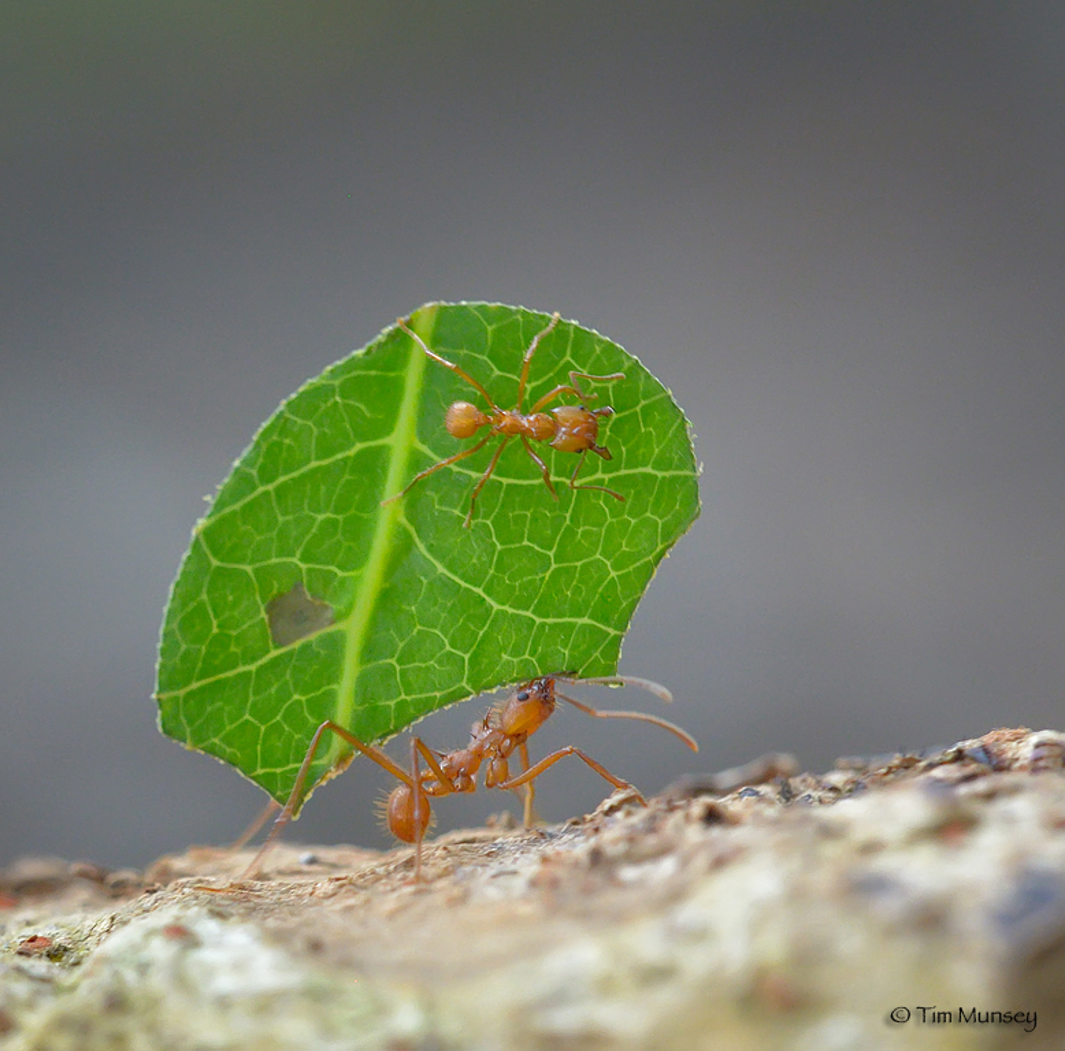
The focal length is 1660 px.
- true distance point (559, 628) to the cut leaf fragment @ (411, 559): 0.2 in
- depth reading for point (559, 628): 1.8 in
- the cut leaf fragment depth (from camera): 1.8 in
- estimated depth of point (782, 862): 1.2 in
- sensor-to-point (208, 672) distance: 1.8 in
- distance from camera to point (629, 424): 1.8 in
